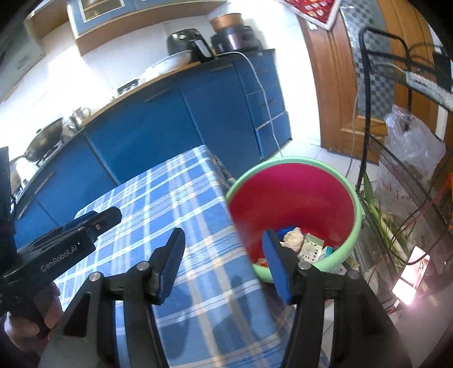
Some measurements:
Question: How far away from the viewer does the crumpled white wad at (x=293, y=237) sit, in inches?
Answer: 15.2 in

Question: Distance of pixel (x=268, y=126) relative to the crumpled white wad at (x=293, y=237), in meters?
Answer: 0.946 m

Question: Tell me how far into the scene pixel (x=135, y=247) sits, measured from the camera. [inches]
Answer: 10.5 in

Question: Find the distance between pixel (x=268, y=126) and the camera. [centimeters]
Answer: 114.2 cm

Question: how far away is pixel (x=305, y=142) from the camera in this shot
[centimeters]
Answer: 129.1 cm

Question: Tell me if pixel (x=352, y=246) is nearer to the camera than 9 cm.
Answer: No

